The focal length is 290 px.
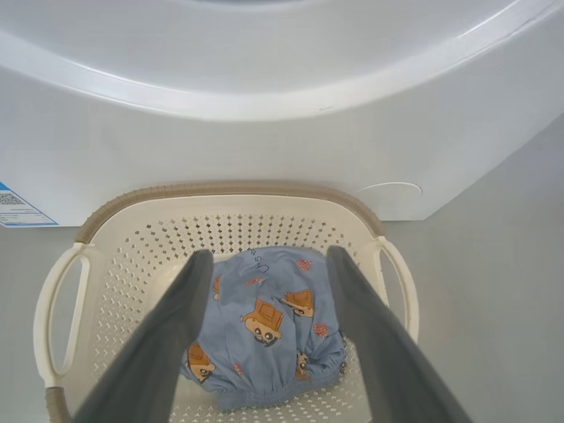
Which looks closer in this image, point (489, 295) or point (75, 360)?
point (75, 360)

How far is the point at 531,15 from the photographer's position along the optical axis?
0.150m

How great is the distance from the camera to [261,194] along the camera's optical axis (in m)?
0.289

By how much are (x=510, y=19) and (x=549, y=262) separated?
0.437m

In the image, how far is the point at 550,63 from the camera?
0.583 ft

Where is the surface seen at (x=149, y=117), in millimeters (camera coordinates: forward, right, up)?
(199, -94, 66)

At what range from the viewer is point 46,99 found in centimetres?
17.6

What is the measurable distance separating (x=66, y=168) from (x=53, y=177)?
2.4 cm

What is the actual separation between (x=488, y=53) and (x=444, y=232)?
1.044 feet

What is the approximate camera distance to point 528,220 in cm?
46.4

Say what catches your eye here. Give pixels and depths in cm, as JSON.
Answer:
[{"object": "basket", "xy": [231, 202], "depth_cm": 29.7}, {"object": "clothes", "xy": [265, 317], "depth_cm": 30.5}]

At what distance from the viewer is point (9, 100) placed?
0.173 m

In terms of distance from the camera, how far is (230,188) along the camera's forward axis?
283 millimetres

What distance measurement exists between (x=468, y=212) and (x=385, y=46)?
0.376 metres

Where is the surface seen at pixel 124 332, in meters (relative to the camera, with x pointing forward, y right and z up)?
(0.289, -0.161, -0.124)

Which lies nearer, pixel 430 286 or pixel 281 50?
pixel 281 50

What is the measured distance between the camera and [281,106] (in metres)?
0.209

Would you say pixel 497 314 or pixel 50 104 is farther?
pixel 497 314
